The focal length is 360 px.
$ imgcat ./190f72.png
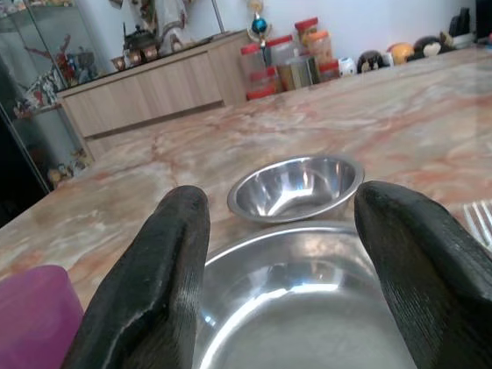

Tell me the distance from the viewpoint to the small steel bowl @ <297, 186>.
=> 36.2 cm
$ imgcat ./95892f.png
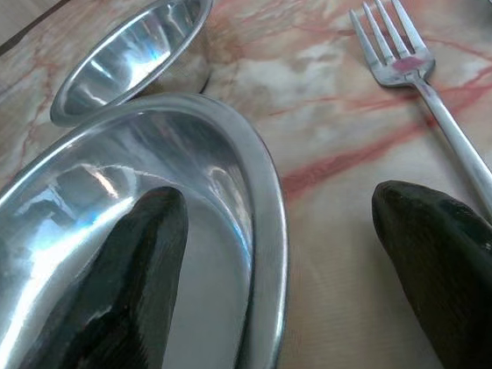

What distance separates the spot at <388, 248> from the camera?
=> 9.8 cm
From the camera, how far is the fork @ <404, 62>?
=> 14.7 cm
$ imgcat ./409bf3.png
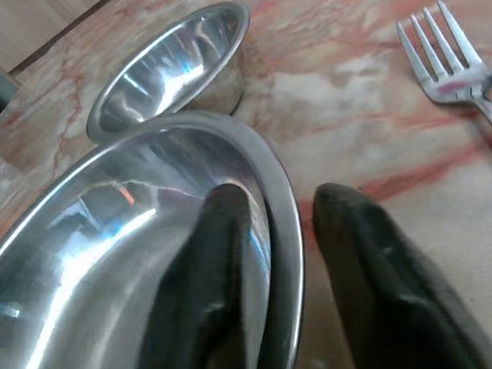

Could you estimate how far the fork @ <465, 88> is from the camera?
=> 13.6 cm
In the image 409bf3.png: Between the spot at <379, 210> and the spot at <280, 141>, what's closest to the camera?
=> The spot at <379, 210>
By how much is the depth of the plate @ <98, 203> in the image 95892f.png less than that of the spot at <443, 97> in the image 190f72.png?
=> 37.5 cm
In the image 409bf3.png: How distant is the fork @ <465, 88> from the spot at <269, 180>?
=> 9.2 cm
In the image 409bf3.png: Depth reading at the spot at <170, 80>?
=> 24.6 cm
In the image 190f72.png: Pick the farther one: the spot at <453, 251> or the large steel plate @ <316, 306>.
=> The large steel plate @ <316, 306>
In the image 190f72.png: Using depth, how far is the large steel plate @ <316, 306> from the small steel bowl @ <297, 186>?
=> 14.6 cm
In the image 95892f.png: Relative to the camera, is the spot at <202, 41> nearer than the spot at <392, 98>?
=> Nope
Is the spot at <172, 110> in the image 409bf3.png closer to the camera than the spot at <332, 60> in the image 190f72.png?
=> Yep
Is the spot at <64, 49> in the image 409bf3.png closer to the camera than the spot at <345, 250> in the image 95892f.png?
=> Nope
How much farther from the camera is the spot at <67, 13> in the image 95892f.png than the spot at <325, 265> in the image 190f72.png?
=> 42.2 cm
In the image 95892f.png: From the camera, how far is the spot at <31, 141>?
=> 33.1 cm
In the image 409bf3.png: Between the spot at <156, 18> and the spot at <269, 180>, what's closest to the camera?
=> The spot at <269, 180>
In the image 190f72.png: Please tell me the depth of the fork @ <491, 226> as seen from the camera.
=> 26.3 cm
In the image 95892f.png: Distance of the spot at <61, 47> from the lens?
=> 51.6 cm
